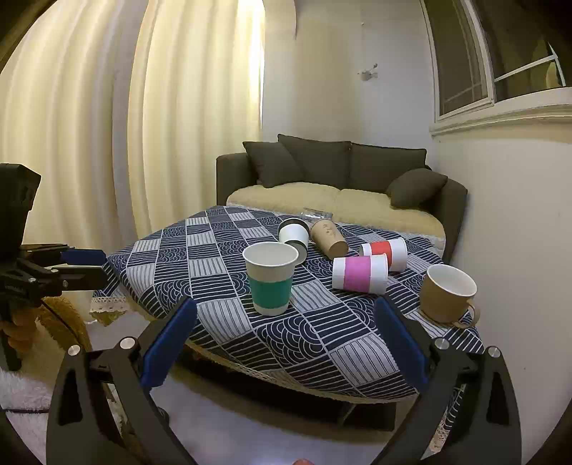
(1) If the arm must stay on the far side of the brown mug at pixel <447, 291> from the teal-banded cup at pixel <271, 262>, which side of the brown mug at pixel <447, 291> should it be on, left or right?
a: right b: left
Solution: a
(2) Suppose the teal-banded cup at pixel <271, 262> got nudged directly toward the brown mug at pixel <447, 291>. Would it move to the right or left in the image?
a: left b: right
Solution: b
